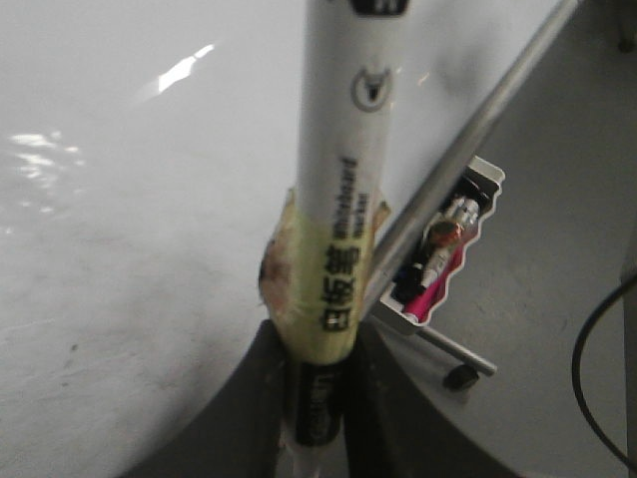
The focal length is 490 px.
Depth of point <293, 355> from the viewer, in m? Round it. ~0.10m
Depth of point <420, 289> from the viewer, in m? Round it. ~0.42m
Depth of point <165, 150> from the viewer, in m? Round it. ~0.15m
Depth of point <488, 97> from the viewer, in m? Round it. ~0.34m
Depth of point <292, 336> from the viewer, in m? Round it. ~0.10m
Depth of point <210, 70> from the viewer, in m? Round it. ~0.16m
